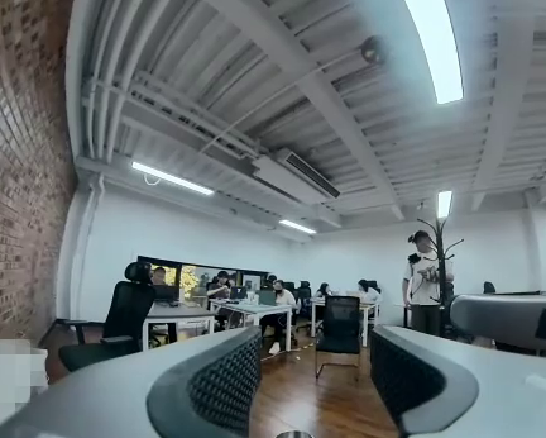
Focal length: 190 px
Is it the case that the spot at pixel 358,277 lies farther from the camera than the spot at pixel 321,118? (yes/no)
Yes.
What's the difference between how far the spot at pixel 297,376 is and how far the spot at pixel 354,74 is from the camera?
0.37 m.
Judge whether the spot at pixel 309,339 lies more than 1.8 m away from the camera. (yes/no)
Yes.
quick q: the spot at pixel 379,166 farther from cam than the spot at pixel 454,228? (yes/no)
No.
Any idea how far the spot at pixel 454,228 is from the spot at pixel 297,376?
4.32 m.
